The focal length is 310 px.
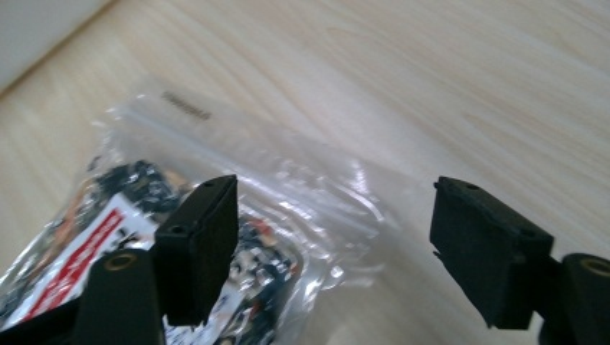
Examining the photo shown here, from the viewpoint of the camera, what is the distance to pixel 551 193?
146 mm

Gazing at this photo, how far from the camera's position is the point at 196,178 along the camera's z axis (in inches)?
7.44

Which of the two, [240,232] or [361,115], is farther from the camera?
[361,115]

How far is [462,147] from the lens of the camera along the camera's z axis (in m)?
0.162

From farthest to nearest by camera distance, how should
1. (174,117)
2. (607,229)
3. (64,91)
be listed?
(64,91) > (174,117) > (607,229)

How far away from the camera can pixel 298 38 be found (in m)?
0.208

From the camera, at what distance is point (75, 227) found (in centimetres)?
18.0

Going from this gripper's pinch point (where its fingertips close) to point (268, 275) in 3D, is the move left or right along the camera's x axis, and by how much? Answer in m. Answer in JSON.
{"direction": "left", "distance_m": 0.026}

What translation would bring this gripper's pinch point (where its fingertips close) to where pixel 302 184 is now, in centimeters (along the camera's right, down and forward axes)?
(-1.0, 0.0, 6.1)

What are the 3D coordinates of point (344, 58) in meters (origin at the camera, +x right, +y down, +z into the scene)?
(0.025, -0.071, 0.195)

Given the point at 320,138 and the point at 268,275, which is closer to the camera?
the point at 268,275

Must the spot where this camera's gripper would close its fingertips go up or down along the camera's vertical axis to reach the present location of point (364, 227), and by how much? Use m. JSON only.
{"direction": "down", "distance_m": 0.022}

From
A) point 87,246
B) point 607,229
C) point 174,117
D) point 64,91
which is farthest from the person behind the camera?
point 64,91

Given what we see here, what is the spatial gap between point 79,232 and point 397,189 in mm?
178

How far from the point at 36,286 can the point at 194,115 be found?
130mm

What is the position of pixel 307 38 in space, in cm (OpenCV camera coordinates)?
(0.2, -8.9, 20.6)

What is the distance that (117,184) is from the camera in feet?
0.601

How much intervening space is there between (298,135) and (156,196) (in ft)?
0.285

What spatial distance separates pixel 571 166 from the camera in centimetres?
14.7

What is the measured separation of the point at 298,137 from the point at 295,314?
3.75 inches

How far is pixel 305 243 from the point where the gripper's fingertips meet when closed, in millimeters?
60

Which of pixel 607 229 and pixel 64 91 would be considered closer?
pixel 607 229

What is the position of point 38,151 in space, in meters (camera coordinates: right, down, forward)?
(-0.193, -0.015, 0.224)

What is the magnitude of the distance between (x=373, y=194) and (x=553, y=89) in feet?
0.354

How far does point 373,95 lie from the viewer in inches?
7.18

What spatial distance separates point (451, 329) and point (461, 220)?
0.080 meters

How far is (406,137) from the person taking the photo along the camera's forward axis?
0.557 feet
